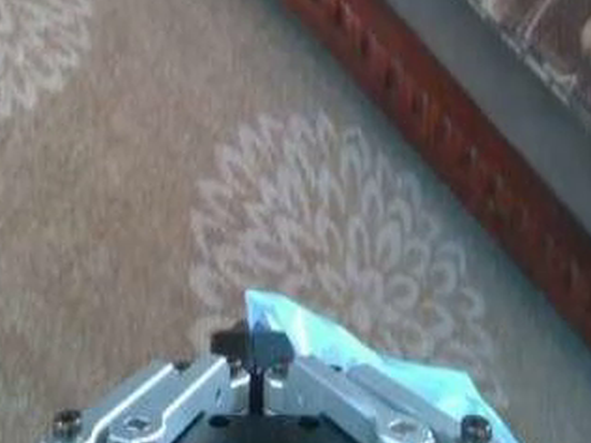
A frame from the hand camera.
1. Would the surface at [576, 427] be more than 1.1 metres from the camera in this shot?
No
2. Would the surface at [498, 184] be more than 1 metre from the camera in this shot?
No
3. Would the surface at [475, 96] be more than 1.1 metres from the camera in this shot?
No
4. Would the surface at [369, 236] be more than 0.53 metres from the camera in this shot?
Yes
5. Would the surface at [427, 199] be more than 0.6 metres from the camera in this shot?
Yes
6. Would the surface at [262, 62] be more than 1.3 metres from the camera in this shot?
No
